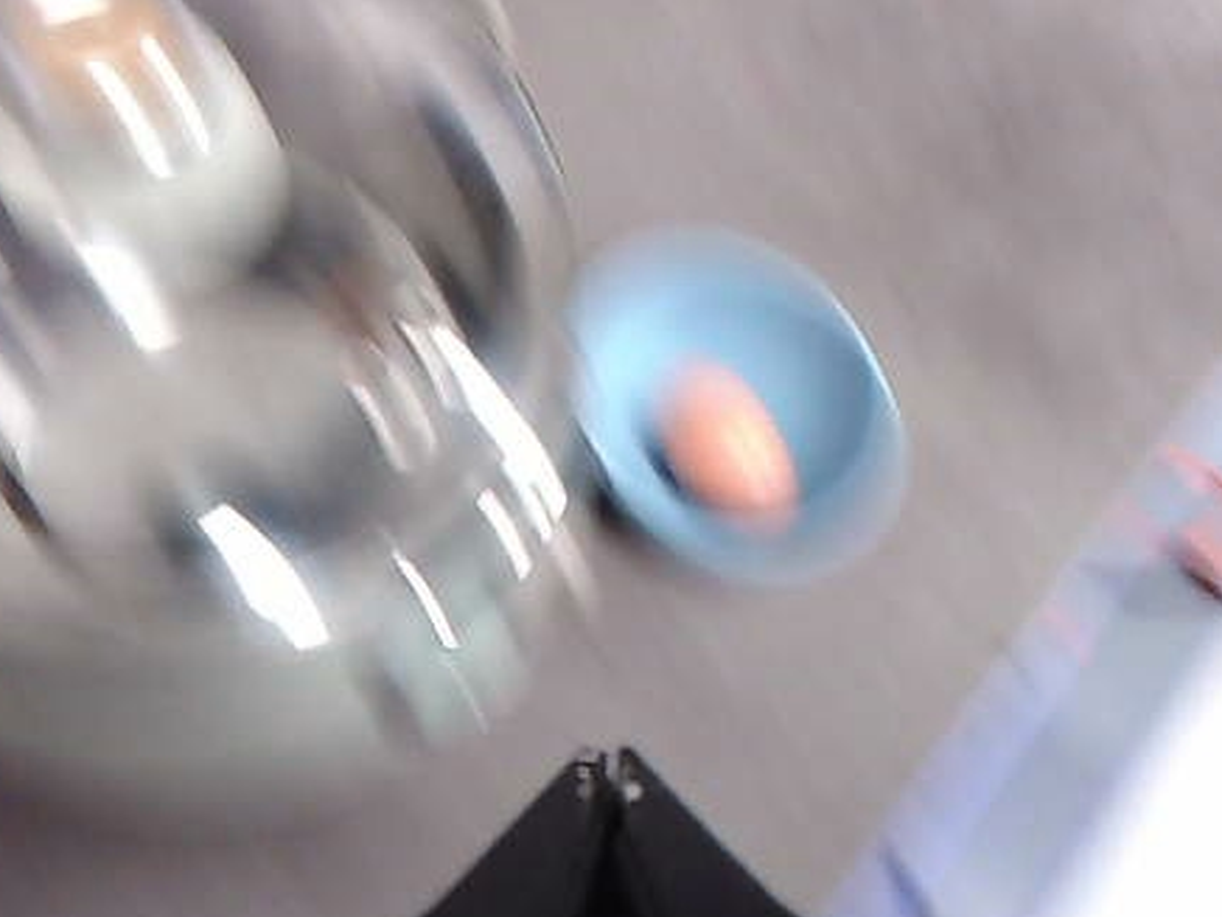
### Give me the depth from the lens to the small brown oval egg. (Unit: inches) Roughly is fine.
roughly 19 in

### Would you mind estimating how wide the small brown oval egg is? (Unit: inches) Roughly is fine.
roughly 2 in

